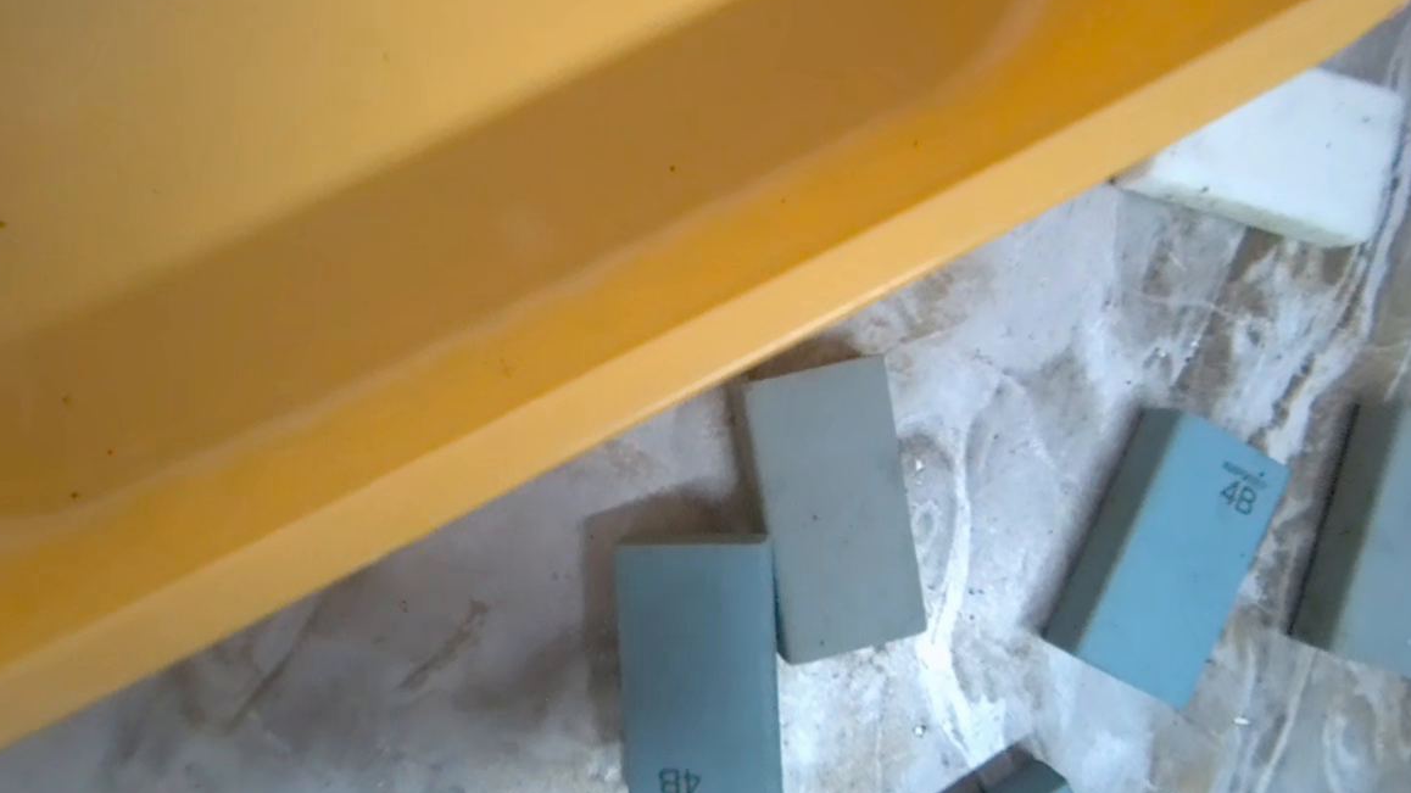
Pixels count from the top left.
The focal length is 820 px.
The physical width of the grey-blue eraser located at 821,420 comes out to 2.4 cm.
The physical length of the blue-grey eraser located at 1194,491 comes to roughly 4.3 cm.
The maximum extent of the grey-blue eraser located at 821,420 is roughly 4.3 cm.
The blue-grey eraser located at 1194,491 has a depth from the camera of 14.0 cm.
